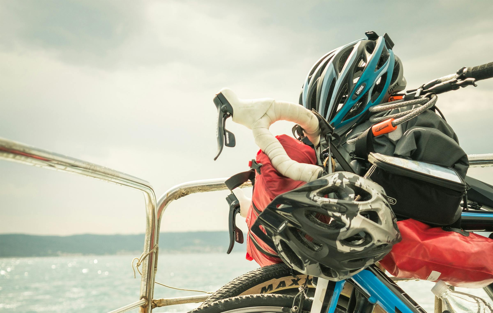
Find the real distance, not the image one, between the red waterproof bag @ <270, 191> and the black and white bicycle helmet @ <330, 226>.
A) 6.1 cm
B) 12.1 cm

B) 12.1 cm

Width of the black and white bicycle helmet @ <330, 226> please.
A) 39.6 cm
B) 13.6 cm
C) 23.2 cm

C) 23.2 cm

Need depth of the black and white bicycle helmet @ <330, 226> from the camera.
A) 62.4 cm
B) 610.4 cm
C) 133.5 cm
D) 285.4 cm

A) 62.4 cm

